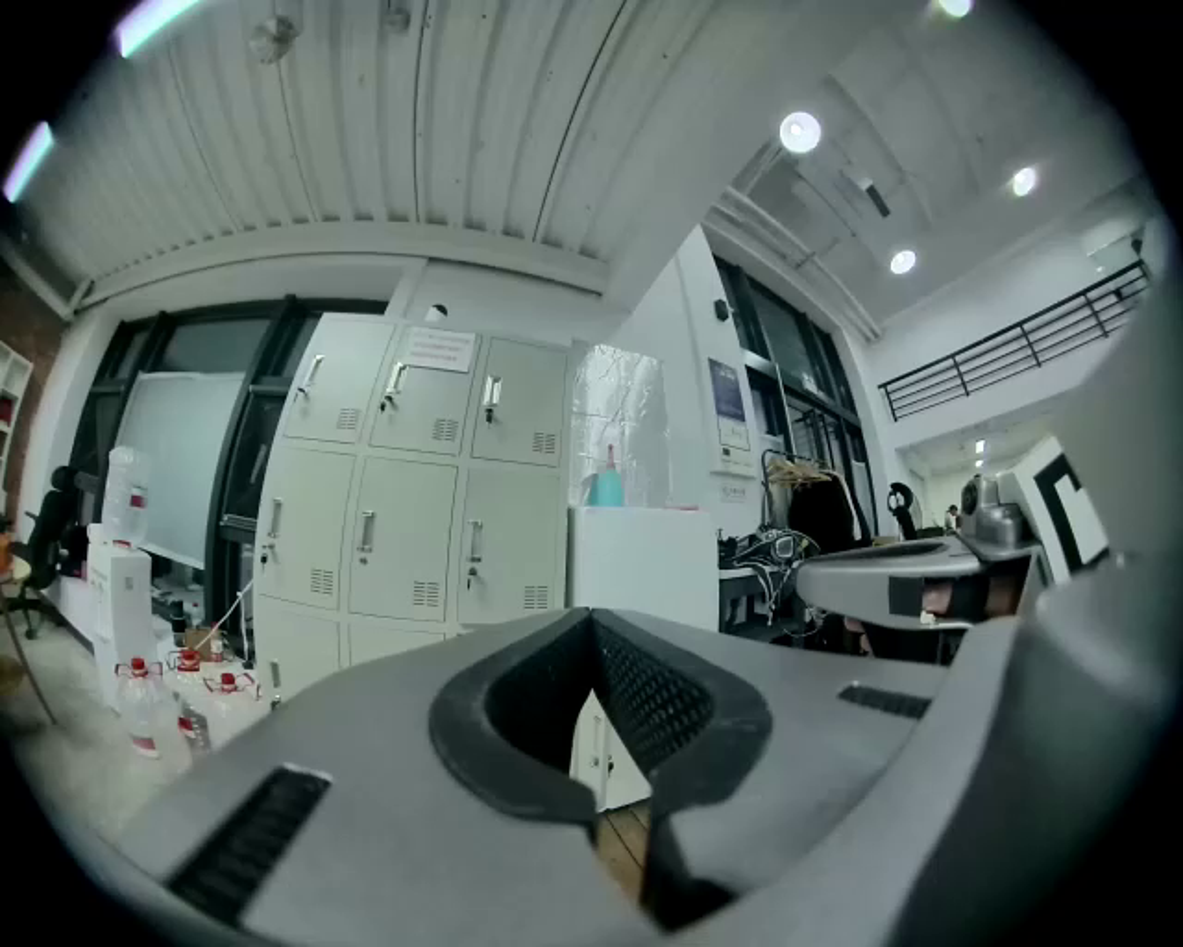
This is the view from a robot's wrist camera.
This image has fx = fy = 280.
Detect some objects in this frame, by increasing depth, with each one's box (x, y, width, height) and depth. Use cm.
1. white cabinet: [349, 621, 95, 45], 54.5 cm
2. white cabinet: [349, 457, 108, 164], 64.3 cm
3. gray metal locker: [370, 327, 107, 128], 72.0 cm
4. gray metal locker: [458, 468, 104, 155], 75.0 cm
5. white paper sign: [401, 327, 74, 45], 75.9 cm
6. gray metal locker: [471, 338, 95, 128], 82.2 cm
7. teal bottle: [588, 446, 37, 61], 87.0 cm
8. white paper sign: [721, 483, 26, 20], 165.5 cm

